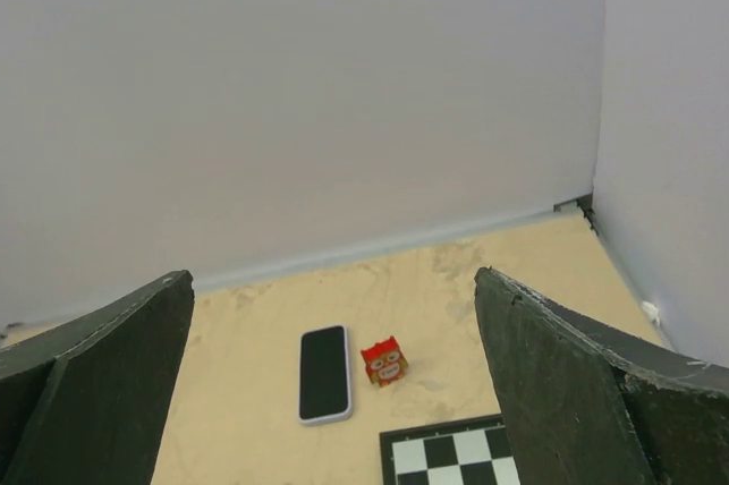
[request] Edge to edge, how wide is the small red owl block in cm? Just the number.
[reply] 5.3
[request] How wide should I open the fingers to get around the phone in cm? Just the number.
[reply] 7.4
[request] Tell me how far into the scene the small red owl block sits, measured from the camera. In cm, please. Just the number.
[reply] 63.4
